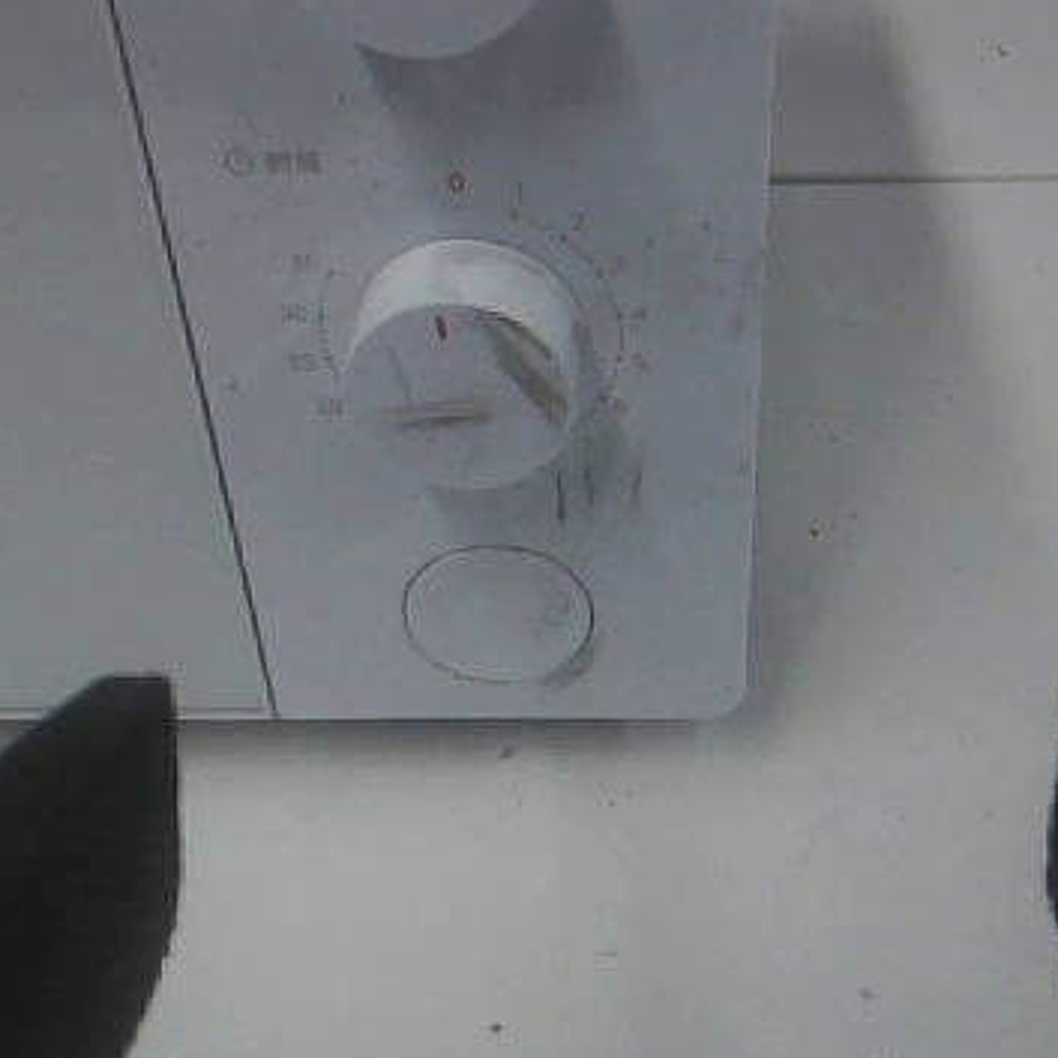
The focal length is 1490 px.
Between the button at <496, 618> and the timer knob at <460, 358>, what's the distance? In centimetres, please. Just the number.
7.4
Camera-to-timer knob at <460, 358> range? In centimetres, please. Just the number.
22.5
distance from camera to the button at <496, 618>? In centimetres, please. Just the number.
28.0
How wide should I open the fingers to get around the button at <496, 618>? In centimetres, please. Just the number.
3.5
